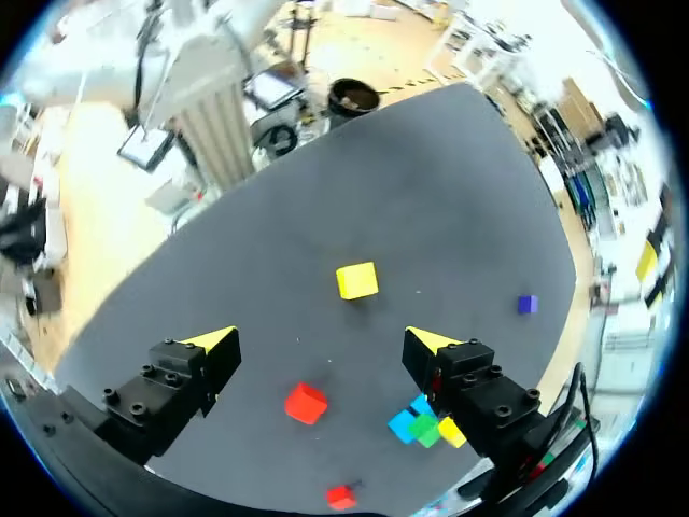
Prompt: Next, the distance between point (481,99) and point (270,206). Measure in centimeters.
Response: 53.4

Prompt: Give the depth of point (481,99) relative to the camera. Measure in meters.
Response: 0.355

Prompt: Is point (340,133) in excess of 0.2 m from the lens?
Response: Yes.

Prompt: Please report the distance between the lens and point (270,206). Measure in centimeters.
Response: 23.6

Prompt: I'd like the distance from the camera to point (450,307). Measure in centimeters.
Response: 25.4

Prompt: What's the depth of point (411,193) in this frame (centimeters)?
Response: 26.9

